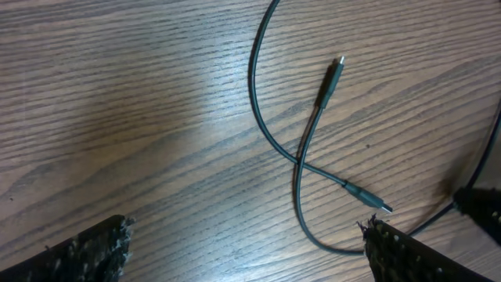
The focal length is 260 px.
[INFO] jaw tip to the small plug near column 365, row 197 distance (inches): 6.2
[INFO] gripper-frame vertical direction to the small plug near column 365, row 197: down
